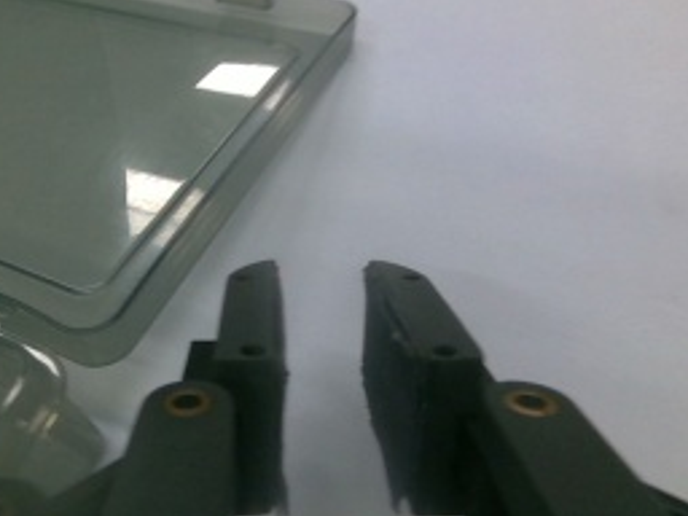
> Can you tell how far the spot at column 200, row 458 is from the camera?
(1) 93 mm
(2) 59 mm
2
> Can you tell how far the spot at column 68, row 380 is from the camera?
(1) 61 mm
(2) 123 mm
2
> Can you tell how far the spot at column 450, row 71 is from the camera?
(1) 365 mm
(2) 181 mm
2
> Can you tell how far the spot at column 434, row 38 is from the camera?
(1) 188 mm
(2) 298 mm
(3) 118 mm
1
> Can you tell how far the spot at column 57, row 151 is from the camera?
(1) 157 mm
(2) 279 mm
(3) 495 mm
1
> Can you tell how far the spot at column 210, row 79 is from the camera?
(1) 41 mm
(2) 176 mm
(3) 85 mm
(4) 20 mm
2
